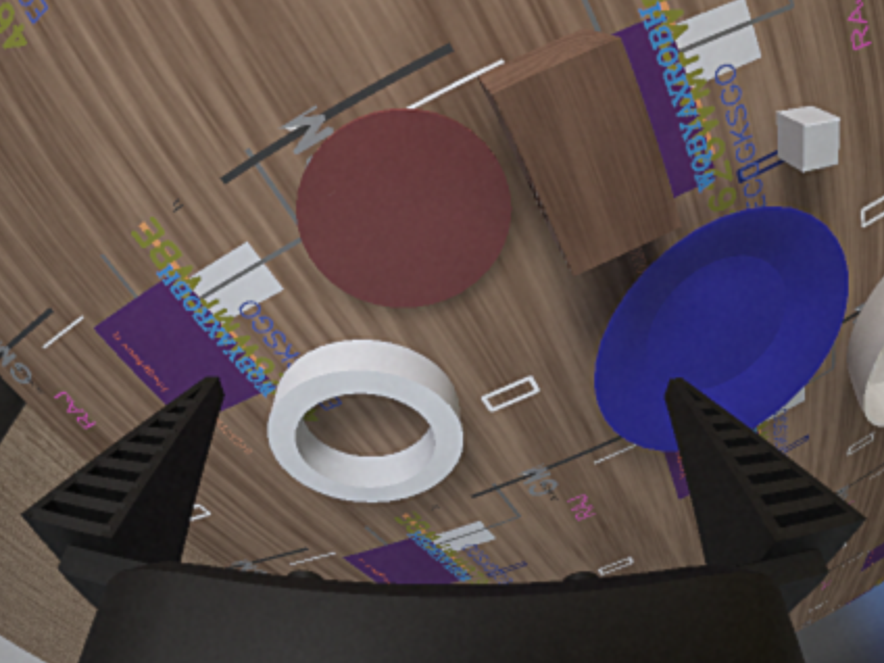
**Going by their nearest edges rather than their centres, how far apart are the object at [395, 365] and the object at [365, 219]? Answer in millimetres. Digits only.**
24

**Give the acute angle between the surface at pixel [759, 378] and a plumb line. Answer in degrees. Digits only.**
63

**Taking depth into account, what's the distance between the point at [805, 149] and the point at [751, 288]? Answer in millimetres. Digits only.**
90

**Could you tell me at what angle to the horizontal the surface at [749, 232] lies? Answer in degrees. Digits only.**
29

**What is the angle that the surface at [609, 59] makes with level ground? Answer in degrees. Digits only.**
0

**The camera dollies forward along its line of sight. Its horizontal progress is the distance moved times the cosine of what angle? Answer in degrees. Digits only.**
54

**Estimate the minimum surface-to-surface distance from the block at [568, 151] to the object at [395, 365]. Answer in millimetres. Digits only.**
92

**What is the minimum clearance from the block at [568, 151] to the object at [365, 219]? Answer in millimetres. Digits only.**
8

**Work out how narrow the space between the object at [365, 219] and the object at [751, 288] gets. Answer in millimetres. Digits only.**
62

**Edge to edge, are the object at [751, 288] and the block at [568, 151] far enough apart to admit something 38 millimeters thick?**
no

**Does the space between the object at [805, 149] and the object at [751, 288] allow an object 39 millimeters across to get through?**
no

